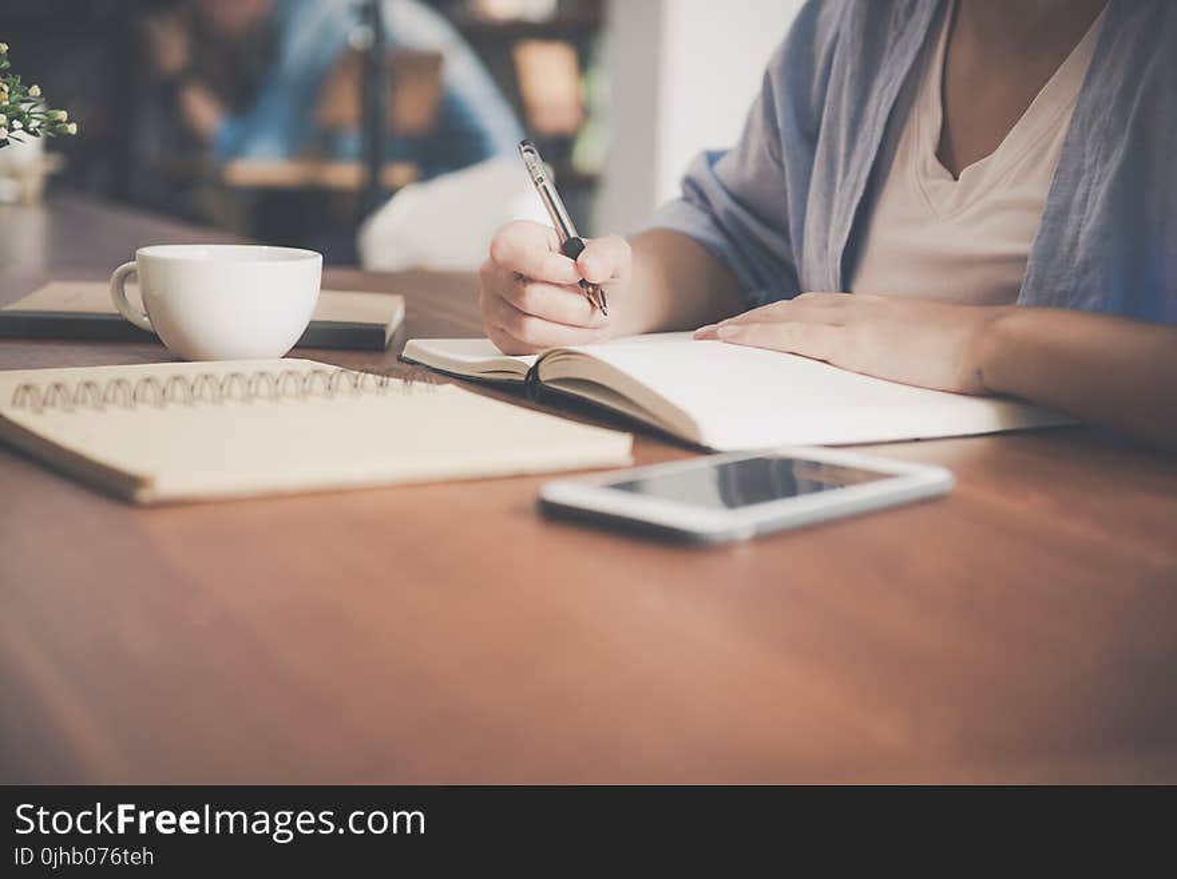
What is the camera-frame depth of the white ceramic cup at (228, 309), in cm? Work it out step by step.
Edges: (110, 296), (319, 296)
True span parallel to the image plane ≈ 13.2 cm
Span in the image = 319 − 110 = 209 px
Focal length ≈ 1240 px
Depth = focal length × true span ÷ span in the image = 1240 × 13.2 ÷ 209 = 78.3 cm
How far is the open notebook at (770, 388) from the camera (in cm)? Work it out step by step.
Edges: (403, 351), (1058, 421)
True span parallel to the image plane ≈ 36.7 cm
Span in the image = √((1058 − 403)² + (421 − 351)²) = 659 px
Depth = focal length × true span ÷ span in the image = 1240 × 36.7 ÷ 659 = 69.1 cm
